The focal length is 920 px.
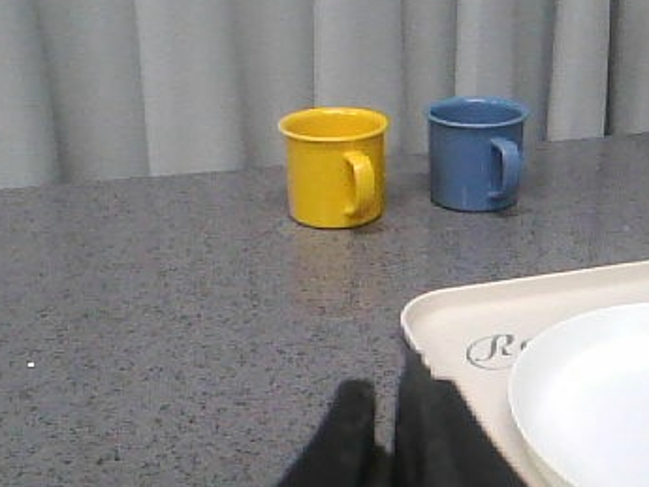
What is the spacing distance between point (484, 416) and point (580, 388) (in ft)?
0.168

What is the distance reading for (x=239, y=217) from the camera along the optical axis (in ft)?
2.230

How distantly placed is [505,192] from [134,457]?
34.7 cm

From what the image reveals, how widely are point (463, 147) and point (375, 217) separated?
0.263 feet

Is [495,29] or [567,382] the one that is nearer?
[567,382]

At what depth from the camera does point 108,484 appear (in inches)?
15.56

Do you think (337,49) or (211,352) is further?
(337,49)

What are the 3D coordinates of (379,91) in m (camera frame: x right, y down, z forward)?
(0.047, -0.130, 0.783)

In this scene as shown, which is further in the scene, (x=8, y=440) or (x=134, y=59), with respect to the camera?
(x=134, y=59)

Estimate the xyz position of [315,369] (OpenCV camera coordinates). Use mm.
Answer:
(-5, 64, 472)

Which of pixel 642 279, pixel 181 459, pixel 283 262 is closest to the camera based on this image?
pixel 181 459

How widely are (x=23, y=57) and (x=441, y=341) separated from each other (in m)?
0.411

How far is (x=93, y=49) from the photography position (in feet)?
2.418

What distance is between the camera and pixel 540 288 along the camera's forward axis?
1.734 feet

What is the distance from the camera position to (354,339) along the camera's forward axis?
1.638 ft

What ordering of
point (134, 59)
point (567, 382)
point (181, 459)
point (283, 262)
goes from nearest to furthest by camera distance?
point (181, 459)
point (567, 382)
point (283, 262)
point (134, 59)

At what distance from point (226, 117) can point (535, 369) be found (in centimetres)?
40.9

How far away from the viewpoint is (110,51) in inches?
29.12

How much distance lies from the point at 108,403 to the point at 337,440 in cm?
37.0

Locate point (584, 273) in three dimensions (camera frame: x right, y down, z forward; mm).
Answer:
(153, 18, 533)

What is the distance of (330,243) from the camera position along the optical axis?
62.4cm

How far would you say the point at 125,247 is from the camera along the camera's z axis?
0.635 m

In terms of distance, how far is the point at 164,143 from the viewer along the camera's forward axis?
29.99 inches
